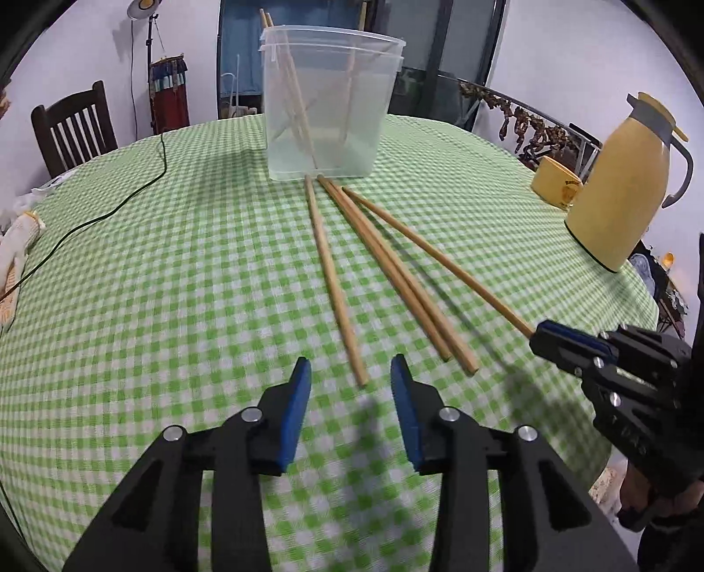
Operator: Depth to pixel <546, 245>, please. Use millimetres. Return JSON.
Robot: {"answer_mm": 277}
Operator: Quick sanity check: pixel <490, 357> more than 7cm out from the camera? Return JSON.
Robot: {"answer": true}
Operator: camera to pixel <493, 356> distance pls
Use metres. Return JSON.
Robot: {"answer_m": 0.163}
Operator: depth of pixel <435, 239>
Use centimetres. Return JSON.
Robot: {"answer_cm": 23.9}
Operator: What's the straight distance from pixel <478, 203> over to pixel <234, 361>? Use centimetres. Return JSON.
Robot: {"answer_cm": 32.9}
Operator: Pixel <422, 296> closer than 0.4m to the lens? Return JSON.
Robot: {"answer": true}
